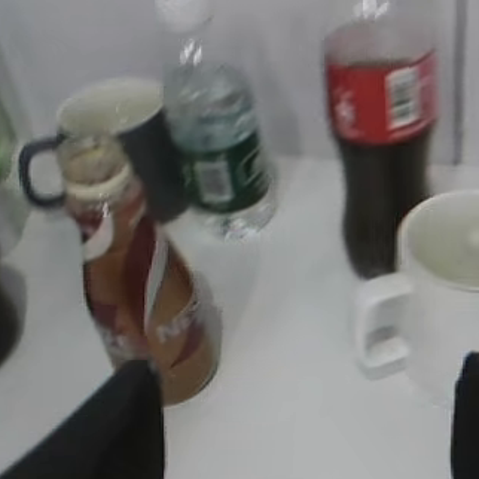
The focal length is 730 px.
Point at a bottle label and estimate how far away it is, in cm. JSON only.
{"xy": [381, 103], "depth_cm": 37.4}
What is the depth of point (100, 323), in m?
0.363
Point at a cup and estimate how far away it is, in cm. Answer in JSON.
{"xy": [478, 252], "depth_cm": 39.8}
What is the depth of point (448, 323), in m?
0.348
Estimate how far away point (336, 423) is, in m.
0.385
